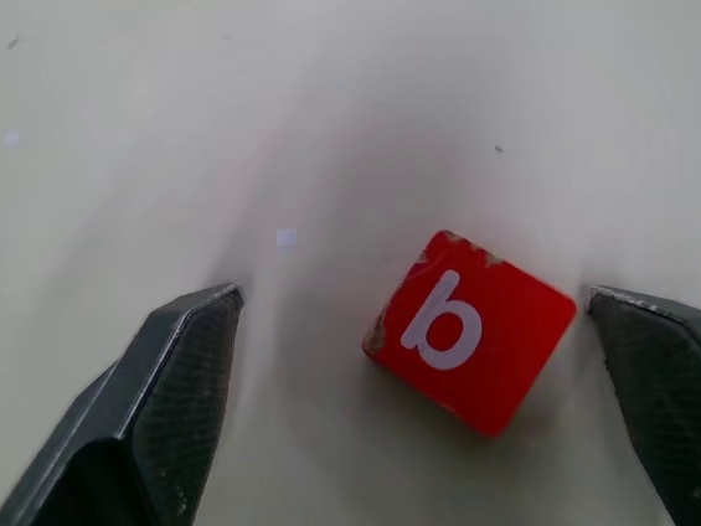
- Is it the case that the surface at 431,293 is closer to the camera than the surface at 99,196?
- Yes.
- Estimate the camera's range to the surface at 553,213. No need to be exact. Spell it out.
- Eleven centimetres.
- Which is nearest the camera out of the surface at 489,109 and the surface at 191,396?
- The surface at 191,396.
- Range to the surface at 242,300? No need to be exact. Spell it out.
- Ten centimetres.
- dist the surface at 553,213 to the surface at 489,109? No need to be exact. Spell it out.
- Three centimetres.
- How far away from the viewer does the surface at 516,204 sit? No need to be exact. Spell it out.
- Eleven centimetres.
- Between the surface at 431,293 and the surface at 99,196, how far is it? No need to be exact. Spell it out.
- Eight centimetres.
